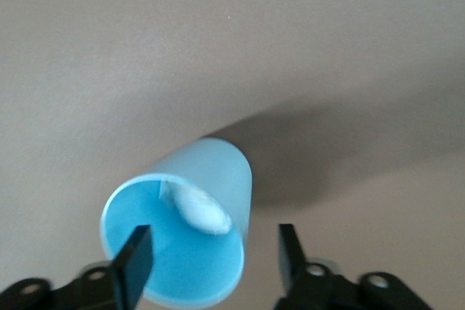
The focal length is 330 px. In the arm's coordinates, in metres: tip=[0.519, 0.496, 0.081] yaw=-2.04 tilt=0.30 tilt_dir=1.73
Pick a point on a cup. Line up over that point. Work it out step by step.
Cup: at (179, 247)
Spot straight below the gripper: (245, 173)
Error right in the image ≈ -0.029 m
Error up in the image ≈ -0.026 m
Image right, in the arm's axes = (cos(yaw), sin(yaw)) = (cos(-2.04), sin(-2.04)) = (-0.452, -0.892)
Image up, in the arm's axes = (-sin(yaw), cos(yaw)) = (0.892, -0.452)
Move = error right · image right + error up · image up = -0.029 · (-0.452, -0.892) + (-0.026) · (0.892, -0.452) = (-0.010, 0.038) m
Goal = tip + move = (0.519, 0.496) + (-0.010, 0.038) = (0.509, 0.534) m
Length of the move = √((-0.010)² + 0.038²) = 0.039 m
Lined up before moving (within 0.02 m)? 0.039 ≥ 0.02, so no
